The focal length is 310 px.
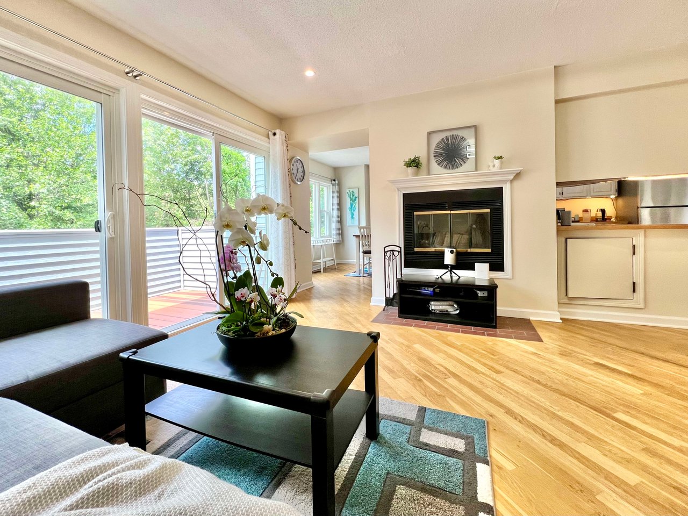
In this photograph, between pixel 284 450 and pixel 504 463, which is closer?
pixel 284 450

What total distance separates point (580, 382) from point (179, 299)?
3400 mm

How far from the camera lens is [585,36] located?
8.27ft

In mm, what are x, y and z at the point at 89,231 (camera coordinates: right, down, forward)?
(-1826, -191, 2189)

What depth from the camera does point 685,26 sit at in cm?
241

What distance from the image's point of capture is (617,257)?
2.99m

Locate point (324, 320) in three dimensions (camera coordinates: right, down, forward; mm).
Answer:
(-207, 661, 3221)

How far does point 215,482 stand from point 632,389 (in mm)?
2286

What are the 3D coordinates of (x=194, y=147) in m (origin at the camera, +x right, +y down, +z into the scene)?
(-1.52, -1.13, 3.11)

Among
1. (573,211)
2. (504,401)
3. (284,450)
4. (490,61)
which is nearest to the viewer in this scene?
(284,450)

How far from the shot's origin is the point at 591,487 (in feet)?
3.63

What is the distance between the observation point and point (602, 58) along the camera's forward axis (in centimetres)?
287

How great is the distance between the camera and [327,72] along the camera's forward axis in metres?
3.03

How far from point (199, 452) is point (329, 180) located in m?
7.09

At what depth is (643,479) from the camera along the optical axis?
114cm

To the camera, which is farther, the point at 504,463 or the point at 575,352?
the point at 575,352

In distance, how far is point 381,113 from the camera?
370cm

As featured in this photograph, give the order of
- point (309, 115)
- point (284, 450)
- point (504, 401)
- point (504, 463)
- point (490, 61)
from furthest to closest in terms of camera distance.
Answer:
point (309, 115) → point (490, 61) → point (504, 401) → point (504, 463) → point (284, 450)

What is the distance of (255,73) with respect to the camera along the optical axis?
304cm

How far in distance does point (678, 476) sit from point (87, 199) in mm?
3487

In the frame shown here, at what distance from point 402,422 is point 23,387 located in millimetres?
1514

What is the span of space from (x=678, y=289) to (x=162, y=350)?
417 cm

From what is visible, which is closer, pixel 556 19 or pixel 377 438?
pixel 377 438
